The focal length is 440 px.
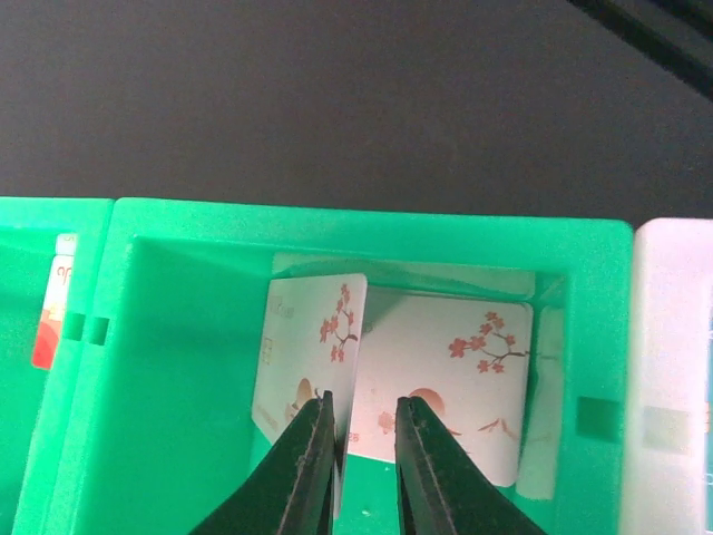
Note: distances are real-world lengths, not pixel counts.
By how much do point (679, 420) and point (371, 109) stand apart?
150mm

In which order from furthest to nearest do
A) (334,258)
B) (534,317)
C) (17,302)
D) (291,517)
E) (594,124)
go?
1. (17,302)
2. (594,124)
3. (534,317)
4. (334,258)
5. (291,517)

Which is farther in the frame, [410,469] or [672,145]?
[672,145]

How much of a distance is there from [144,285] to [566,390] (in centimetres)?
9.6

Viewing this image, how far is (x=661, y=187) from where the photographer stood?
0.14m

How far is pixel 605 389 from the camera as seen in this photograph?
72 mm

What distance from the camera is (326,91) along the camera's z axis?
188 mm

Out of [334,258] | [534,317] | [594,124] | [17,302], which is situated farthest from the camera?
[17,302]

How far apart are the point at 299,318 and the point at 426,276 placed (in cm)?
4.0

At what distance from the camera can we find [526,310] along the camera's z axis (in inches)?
5.09

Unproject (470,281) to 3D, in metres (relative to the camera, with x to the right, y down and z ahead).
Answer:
(0.030, 0.003, 0.111)

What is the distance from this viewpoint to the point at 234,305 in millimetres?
140

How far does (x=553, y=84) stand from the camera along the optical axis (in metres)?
0.16

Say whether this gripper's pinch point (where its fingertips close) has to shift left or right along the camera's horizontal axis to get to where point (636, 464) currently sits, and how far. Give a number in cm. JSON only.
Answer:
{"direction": "right", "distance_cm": 4.2}

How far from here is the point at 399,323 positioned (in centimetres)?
14.1

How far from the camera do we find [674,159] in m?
0.14

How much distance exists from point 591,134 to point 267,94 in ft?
0.44

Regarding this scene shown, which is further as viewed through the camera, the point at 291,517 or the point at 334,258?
the point at 334,258

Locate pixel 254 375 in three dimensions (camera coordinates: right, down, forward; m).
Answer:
(-0.035, 0.038, 0.155)

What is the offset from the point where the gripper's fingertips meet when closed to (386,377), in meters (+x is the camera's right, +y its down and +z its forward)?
(0.008, 0.002, 0.046)

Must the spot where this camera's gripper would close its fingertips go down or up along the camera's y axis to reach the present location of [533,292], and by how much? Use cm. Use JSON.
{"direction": "up", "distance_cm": 2.7}

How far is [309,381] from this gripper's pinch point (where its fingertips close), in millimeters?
26

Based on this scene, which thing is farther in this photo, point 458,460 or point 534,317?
point 534,317

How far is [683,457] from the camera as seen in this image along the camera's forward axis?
0.07 metres

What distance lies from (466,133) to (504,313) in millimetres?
73

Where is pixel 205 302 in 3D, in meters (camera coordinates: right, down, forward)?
(-0.043, 0.010, 0.128)

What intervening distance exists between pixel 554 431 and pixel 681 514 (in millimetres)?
20
